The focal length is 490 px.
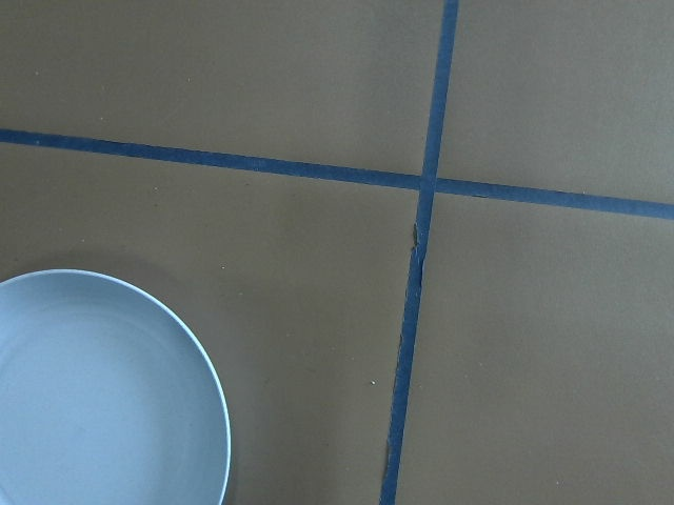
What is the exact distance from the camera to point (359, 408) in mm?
336

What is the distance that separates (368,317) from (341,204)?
8.1 cm

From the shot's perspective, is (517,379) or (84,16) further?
(84,16)

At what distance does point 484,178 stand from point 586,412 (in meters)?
0.172

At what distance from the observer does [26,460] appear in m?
0.344

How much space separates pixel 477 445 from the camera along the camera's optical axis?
0.330 meters

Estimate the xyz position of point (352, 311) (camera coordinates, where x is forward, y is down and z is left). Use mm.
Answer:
(339, 43, -10)

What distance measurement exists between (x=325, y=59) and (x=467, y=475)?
0.305 meters

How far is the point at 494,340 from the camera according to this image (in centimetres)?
33.2

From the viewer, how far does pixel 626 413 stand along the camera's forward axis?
325 millimetres

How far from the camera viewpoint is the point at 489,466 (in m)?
0.329

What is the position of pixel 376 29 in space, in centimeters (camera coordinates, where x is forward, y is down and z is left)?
(34.6, -15.7, -2.7)

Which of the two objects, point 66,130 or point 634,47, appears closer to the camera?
point 634,47

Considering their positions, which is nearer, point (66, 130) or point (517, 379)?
point (517, 379)

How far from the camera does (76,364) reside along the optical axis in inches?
13.62

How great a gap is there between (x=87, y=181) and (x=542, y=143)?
32.5 centimetres

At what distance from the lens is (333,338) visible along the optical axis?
0.339 metres

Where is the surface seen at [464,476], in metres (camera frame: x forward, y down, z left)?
(0.330, 0.153, -0.086)

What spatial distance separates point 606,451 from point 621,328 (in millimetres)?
83

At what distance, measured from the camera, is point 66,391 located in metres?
0.346

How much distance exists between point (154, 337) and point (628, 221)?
33.5 cm
